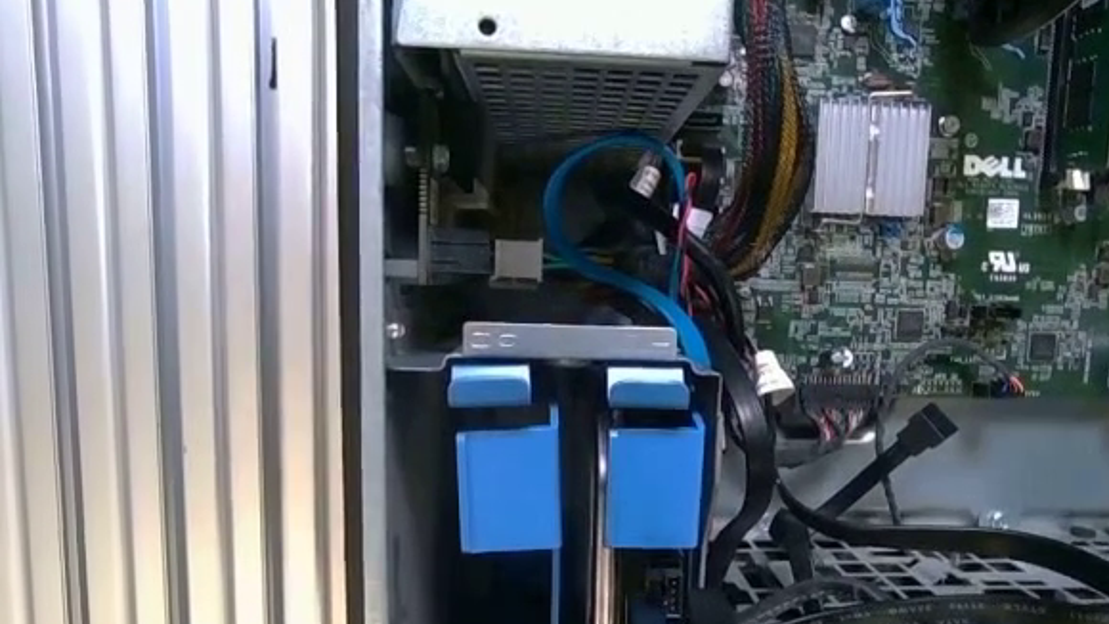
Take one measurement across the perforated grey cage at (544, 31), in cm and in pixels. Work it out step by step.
Actual span ≈ 6.2 cm
Endpoints: (396, 31), (731, 31)
Span in pixels = 731 − 396 = 335 px
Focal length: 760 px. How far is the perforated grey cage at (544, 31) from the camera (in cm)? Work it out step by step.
Distance from the camera = focal length × actual span ÷ span in pixels = 760 × 6.2 ÷ 335 = 14.1 cm
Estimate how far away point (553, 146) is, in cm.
21.5
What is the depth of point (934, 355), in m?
0.30
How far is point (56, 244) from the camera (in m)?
0.29
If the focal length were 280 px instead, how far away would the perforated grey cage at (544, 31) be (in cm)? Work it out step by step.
Distance from the camera = focal length × actual span ÷ span in pixels = 280 × 6.2 ÷ 335 = 5.2 cm
